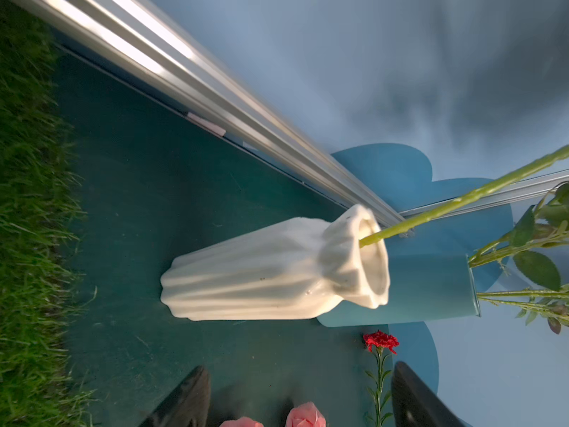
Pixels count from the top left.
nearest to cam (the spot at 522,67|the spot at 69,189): The spot at 69,189.
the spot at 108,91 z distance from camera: 0.208 m.
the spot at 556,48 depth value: 0.222 m.
